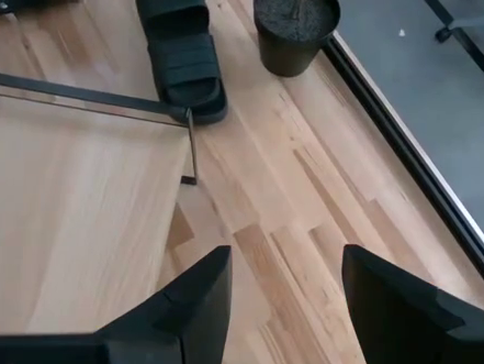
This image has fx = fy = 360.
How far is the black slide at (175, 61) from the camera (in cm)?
49.8
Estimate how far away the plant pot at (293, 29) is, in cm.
50.1
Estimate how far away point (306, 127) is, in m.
0.539
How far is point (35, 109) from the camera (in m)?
0.340
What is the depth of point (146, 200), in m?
0.324
